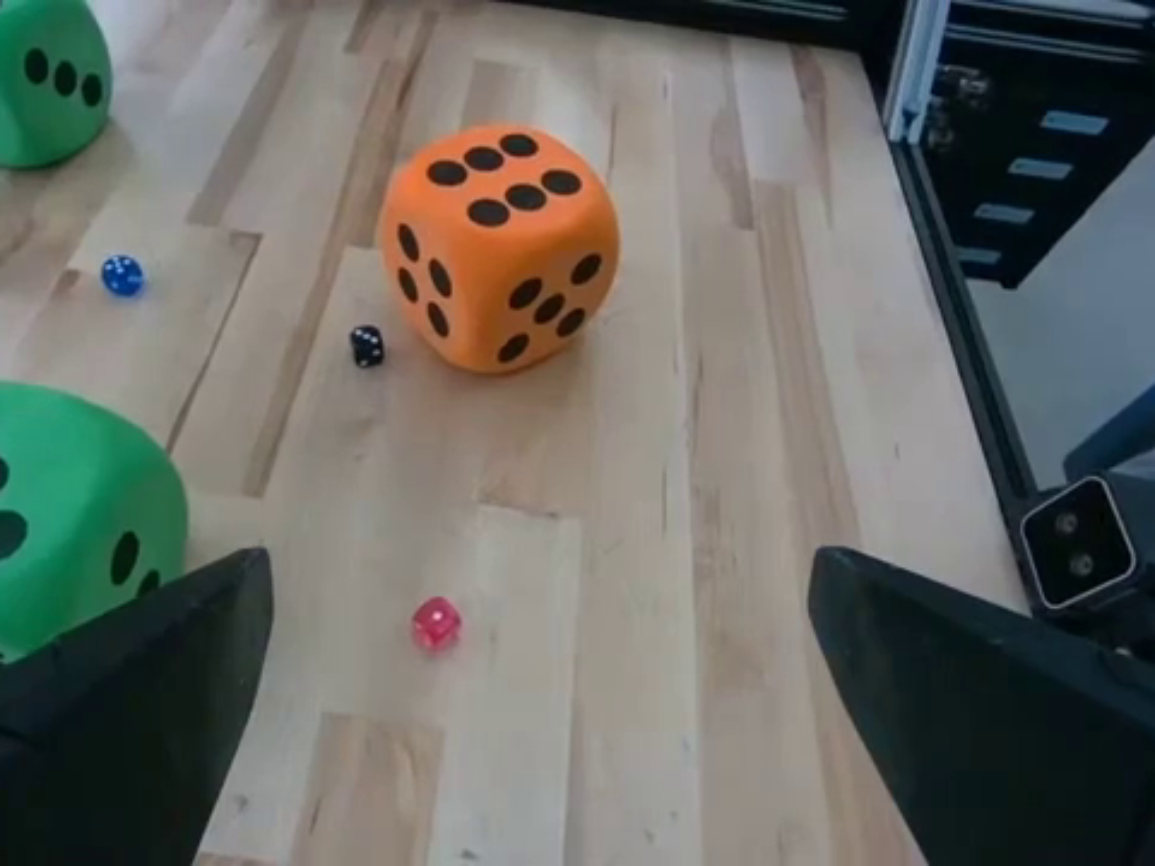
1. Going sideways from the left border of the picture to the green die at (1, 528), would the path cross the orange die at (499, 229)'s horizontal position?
no
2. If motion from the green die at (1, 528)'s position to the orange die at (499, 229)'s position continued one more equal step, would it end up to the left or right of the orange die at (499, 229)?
right
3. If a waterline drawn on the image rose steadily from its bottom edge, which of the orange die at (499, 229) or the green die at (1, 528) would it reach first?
the green die
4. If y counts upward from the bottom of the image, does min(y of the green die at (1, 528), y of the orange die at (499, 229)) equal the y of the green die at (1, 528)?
yes
